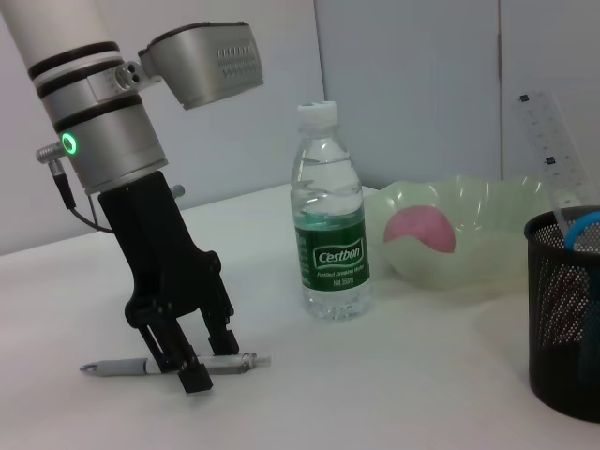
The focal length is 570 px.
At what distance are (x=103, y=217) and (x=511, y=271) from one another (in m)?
0.597

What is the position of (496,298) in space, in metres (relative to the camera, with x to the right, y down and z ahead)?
(0.161, 0.061, 0.483)

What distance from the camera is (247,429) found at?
35.9 centimetres

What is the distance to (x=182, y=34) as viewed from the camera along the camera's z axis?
1.032 feet

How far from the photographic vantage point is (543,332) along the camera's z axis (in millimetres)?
330

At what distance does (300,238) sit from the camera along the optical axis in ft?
1.520

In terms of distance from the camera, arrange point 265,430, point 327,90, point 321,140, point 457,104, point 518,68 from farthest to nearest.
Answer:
1. point 327,90
2. point 457,104
3. point 518,68
4. point 321,140
5. point 265,430

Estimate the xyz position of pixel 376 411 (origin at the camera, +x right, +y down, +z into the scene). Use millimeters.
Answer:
(44, 117, 360)

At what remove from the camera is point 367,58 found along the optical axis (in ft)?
2.693

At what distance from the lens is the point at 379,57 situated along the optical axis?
79.7 cm

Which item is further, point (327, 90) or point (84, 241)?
point (327, 90)

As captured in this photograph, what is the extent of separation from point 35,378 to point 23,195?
1.346ft

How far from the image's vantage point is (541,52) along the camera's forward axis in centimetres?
56.1

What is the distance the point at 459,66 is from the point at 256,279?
0.342 meters

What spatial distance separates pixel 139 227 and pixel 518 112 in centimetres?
26.1

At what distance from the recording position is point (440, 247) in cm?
52.4

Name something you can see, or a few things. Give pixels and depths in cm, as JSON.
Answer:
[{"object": "pen", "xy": [239, 360], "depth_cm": 42.5}, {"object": "peach", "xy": [421, 230], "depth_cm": 52.4}, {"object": "bottle", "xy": [328, 226], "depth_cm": 44.7}]

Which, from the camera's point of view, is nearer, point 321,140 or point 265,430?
point 265,430
